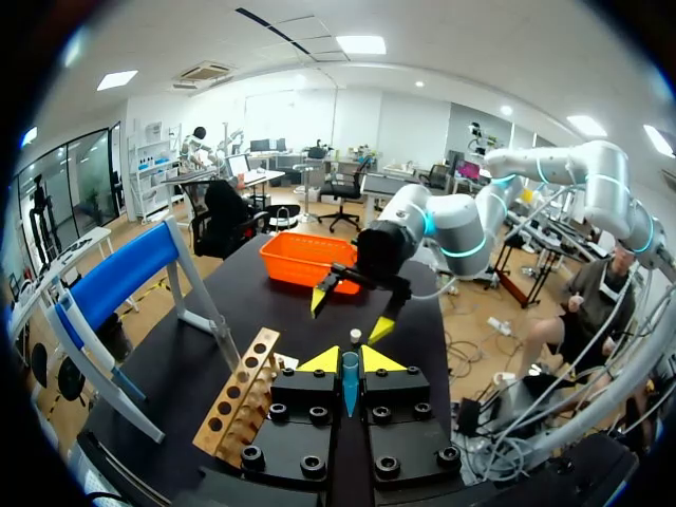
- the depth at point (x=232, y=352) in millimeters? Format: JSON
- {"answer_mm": 239}
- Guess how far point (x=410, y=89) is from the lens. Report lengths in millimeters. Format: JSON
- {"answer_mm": 3483}
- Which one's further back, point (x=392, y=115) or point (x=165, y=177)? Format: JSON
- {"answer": "point (x=392, y=115)"}
